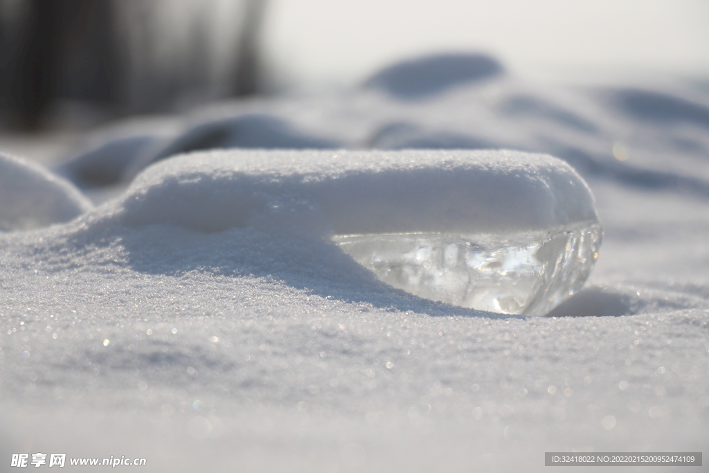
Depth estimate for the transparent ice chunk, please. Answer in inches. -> 20.6 inches.
